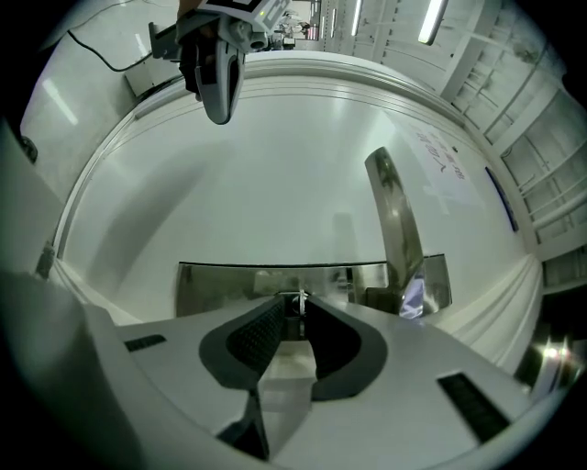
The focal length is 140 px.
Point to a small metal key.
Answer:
[300, 300]

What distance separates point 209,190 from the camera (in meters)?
0.17

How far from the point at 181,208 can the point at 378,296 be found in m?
0.25

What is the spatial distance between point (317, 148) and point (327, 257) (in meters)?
0.17

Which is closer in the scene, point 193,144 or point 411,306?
point 411,306

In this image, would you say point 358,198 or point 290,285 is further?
point 358,198

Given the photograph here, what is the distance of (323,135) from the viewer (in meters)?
0.21

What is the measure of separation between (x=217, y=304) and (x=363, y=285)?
0.14 metres

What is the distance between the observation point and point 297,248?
0.14 m

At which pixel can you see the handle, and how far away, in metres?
(396, 212), 0.083 metres

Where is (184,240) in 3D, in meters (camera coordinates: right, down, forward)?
(-0.137, 0.011, 0.144)

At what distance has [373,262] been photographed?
13.8cm

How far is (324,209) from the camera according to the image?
0.524 ft

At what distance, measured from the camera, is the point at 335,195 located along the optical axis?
168 millimetres

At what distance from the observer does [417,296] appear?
0.07 metres

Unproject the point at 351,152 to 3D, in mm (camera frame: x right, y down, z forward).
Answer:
(91, -127, 198)

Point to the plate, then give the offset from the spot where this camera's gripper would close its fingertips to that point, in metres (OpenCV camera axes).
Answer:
[229, 285], offset (-0.057, -0.001, 0.016)

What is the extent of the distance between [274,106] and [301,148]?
184 millimetres

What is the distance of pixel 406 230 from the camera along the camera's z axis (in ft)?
0.25
